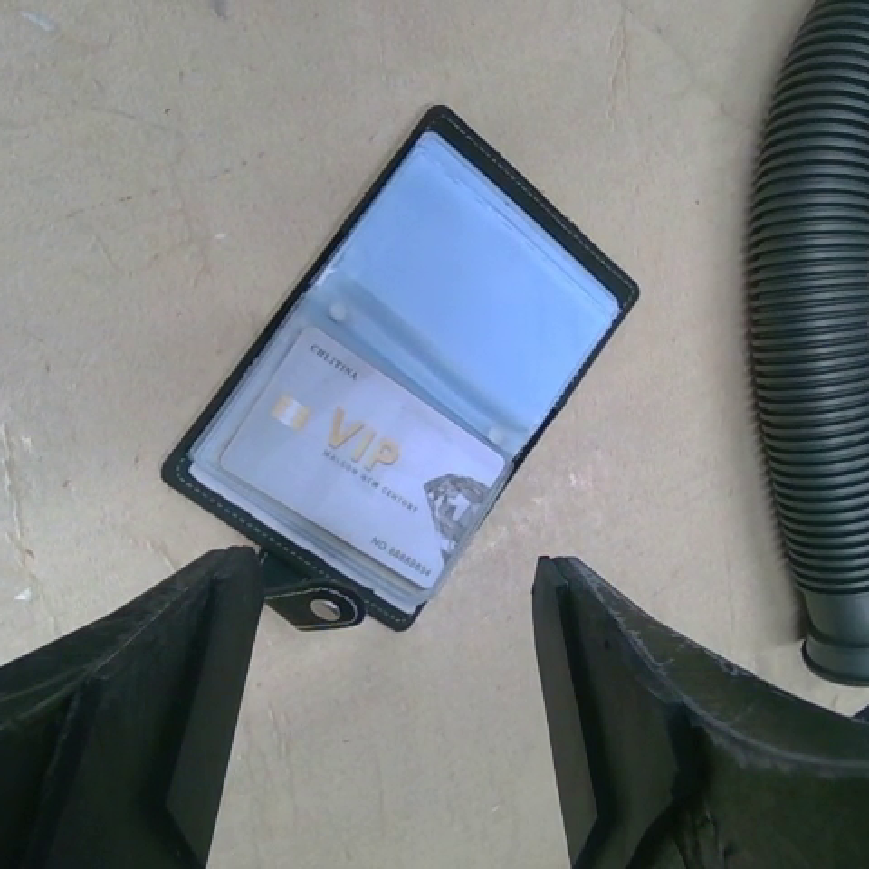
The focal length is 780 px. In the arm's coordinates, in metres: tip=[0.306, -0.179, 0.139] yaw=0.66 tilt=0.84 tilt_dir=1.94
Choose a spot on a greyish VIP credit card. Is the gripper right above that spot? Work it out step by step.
Greyish VIP credit card: pixel (341, 448)
Where the gripper would land: (301, 496)
Gap right in the image ≈ 0.014 m
Gap up in the image ≈ 0.016 m
Image right, in the arm's axes = (cos(yaw), sin(yaw)) = (cos(0.66), sin(0.66)) = (0.790, 0.613)
Image up, in the arm's axes = (-sin(yaw), cos(yaw)) = (-0.613, 0.790)
Move = gap right * image right + gap up * image up = 0.014 * (0.790, 0.613) + 0.016 * (-0.613, 0.790) = (0.001, 0.021) m
Target = tip + move = (0.306, -0.179) + (0.001, 0.021) = (0.307, -0.158) m
Length of the move = sqrt(0.001^2 + 0.021^2) = 0.021 m
Lined up (within 0.02 m)? 0.021 >= 0.02, so no
